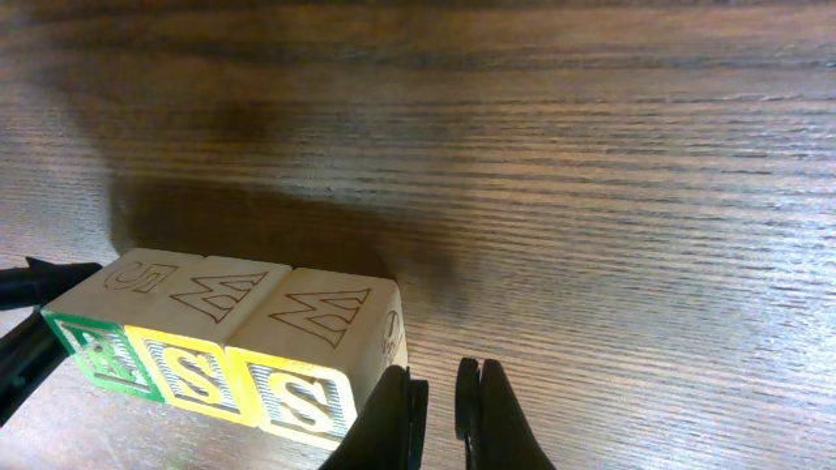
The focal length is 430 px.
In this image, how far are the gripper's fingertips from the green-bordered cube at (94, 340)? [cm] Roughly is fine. 8
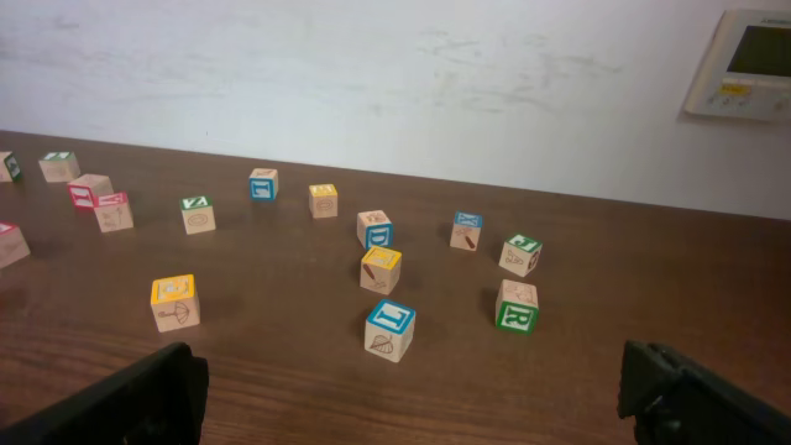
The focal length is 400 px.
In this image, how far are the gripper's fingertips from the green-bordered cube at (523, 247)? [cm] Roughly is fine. 35
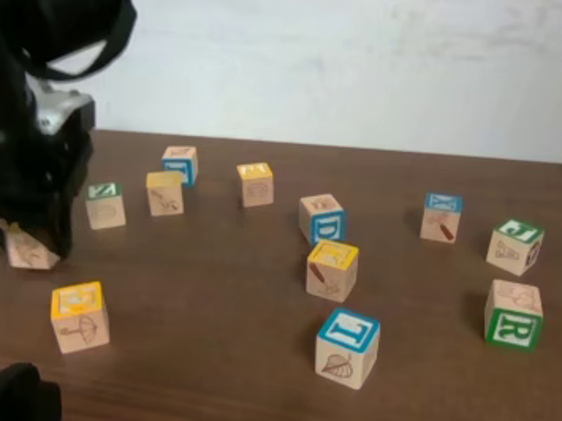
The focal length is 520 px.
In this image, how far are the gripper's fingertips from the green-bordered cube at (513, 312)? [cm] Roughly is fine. 28
